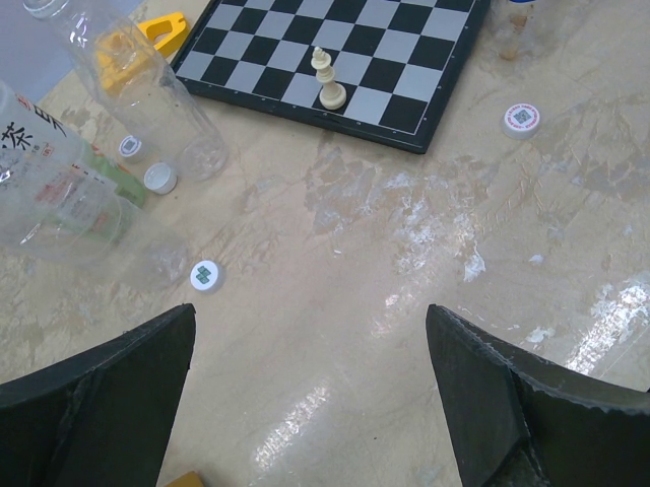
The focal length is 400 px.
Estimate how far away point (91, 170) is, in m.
0.354
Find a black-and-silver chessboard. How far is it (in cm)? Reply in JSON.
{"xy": [398, 51], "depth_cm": 38.0}
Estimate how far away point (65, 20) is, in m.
0.253
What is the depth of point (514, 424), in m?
0.078
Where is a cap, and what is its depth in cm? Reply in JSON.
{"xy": [522, 119], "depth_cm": 34.0}
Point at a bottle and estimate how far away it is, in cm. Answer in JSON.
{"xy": [120, 66], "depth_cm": 28.2}
